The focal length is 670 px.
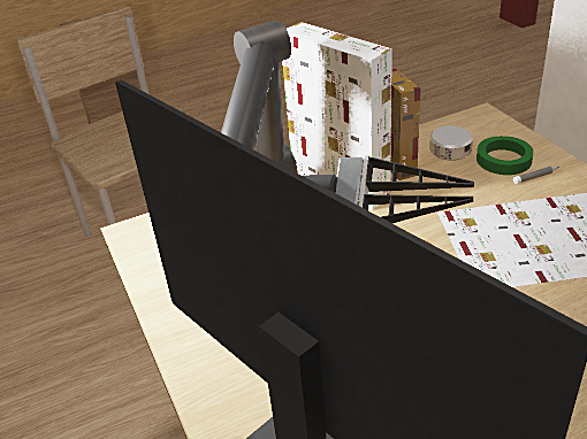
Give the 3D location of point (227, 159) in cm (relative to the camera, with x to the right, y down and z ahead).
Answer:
(-5.7, -5.2, 58.3)

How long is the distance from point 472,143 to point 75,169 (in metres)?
1.488

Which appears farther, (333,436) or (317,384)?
(333,436)

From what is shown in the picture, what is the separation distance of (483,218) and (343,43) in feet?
1.289

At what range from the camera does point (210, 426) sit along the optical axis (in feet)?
2.895

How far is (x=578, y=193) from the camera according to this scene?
1215 mm

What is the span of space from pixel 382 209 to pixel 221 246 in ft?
1.956

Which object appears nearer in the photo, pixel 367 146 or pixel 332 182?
pixel 332 182

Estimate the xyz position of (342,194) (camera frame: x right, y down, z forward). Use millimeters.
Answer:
(55, -28, 753)

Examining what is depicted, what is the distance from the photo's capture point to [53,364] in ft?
7.378

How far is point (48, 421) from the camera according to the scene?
6.793ft

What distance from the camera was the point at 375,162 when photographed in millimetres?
772

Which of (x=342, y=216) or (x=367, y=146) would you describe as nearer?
(x=342, y=216)

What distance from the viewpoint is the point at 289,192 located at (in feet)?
1.748

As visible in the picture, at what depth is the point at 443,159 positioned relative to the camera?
133.5 cm

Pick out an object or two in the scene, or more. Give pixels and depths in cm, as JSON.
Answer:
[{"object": "box", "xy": [337, 100], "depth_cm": 114.2}, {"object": "marker", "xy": [534, 175], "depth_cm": 125.3}]

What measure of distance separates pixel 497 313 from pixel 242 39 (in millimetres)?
702

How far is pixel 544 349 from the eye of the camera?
1.317 ft
